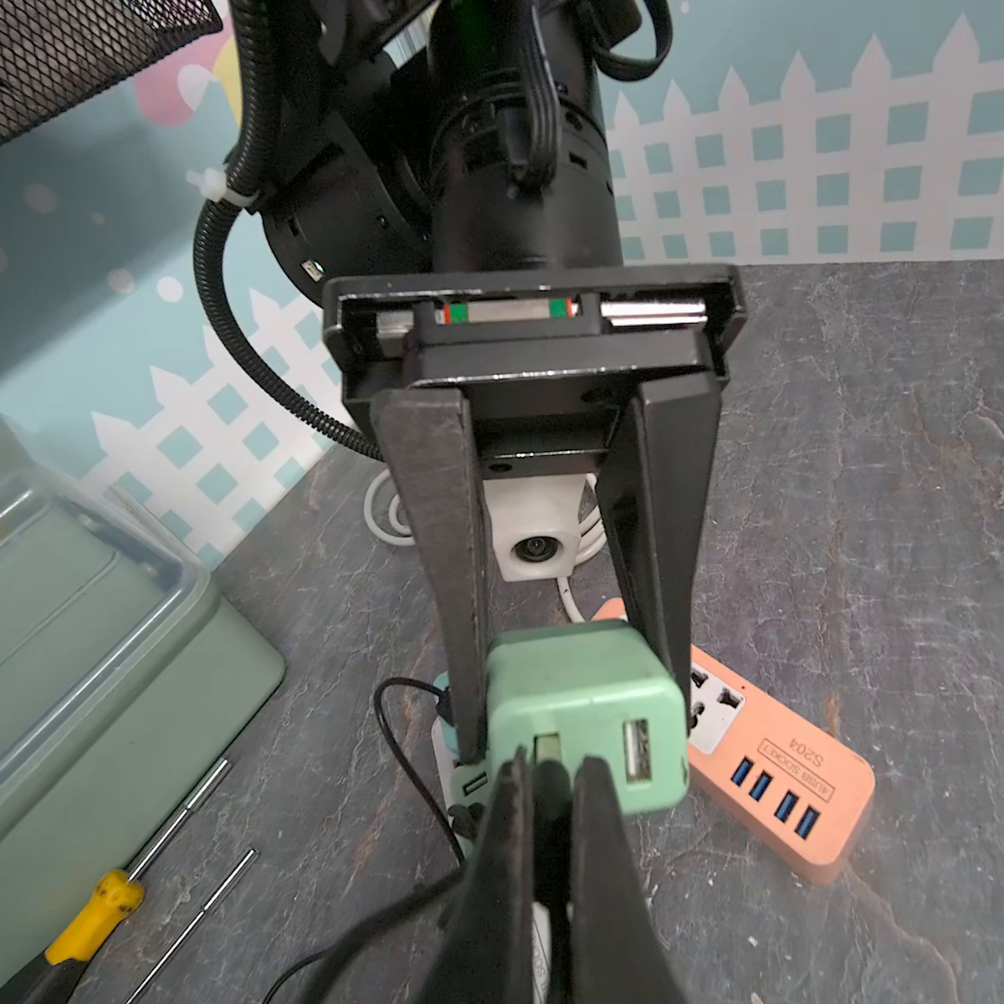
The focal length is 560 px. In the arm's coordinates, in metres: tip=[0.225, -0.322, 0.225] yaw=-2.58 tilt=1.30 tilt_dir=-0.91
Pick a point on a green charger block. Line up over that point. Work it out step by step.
Green charger block: at (597, 738)
Where the gripper would land: (734, 992)
Error right in the picture: about 0.005 m (measured parallel to the ground, though from here the point appears left of the landing spot)
Error up in the picture: about 0.016 m
Picture right, in the arm's axes = (cos(yaw), sin(yaw)) = (cos(-2.58), sin(-2.58)) = (-0.846, -0.533)
Picture up, in the arm's axes = (-sin(yaw), cos(yaw)) = (0.533, -0.846)
Move = error right * picture right + error up * picture up = 0.005 * (-0.846, -0.533) + 0.016 * (0.533, -0.846) = (0.004, -0.016) m
Target = tip + move = (0.225, -0.322) + (0.004, -0.016) = (0.229, -0.338) m
Length of the move = sqrt(0.004^2 + (-0.016)^2) = 0.016 m
Lined up already (within 0.02 m)? 0.016 < 0.02, so yes
